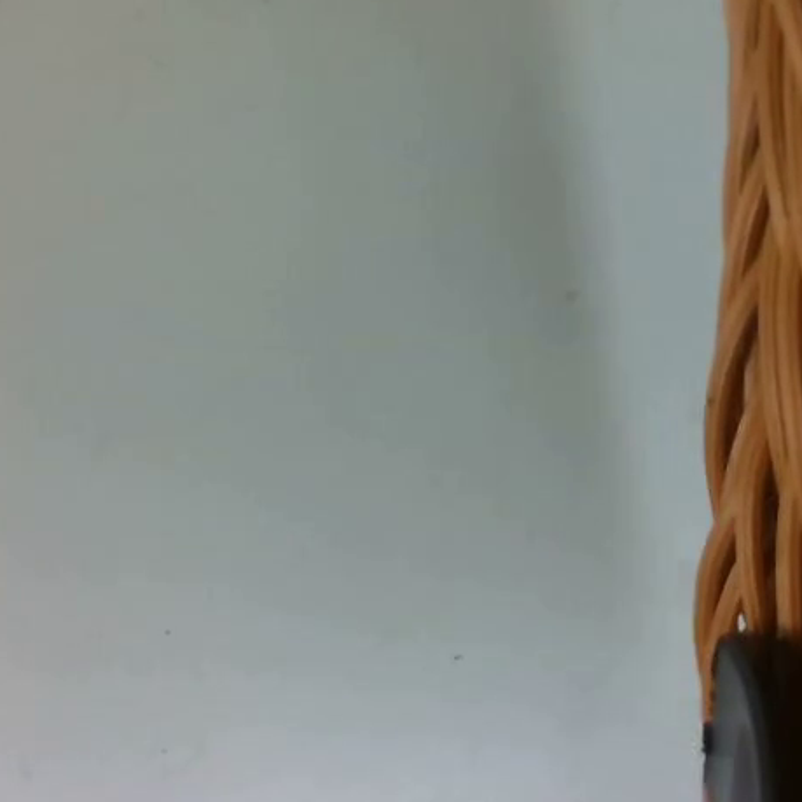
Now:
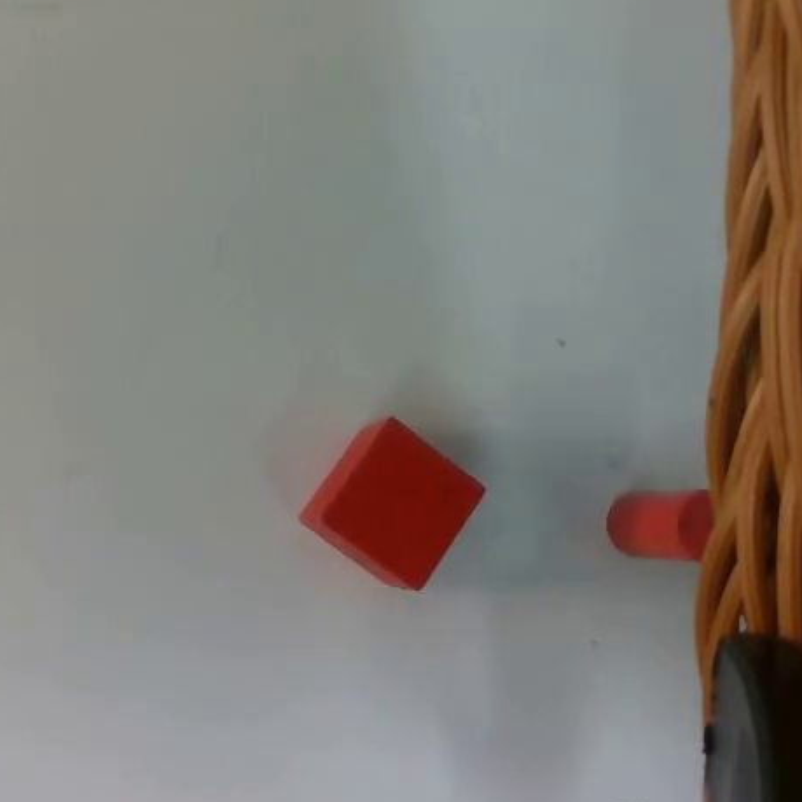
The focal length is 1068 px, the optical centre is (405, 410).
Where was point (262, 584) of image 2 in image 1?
out of view
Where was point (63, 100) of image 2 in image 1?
out of view
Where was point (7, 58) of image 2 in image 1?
out of view
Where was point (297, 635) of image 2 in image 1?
out of view
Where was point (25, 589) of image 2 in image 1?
out of view
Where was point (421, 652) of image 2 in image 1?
out of view
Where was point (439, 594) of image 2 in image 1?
out of view
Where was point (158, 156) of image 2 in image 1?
out of view
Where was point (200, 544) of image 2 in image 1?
out of view
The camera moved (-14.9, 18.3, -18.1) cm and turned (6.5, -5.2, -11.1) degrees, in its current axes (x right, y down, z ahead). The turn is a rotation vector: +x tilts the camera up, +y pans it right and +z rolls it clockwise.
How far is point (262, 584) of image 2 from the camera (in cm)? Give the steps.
Same point in image 1: out of view, so can't triangulate
Depth by eye ≈ 43.3 cm
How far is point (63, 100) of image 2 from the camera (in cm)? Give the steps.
Same point in image 1: out of view, so can't triangulate
Depth by eye ≈ 43.2 cm
